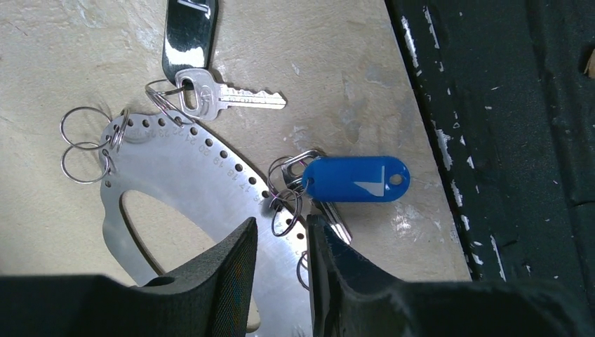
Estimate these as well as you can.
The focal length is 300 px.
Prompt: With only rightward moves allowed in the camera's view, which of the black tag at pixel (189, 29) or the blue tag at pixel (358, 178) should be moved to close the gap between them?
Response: The black tag.

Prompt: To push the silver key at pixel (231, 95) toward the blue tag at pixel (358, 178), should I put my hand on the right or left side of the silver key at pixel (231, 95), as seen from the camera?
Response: Left.

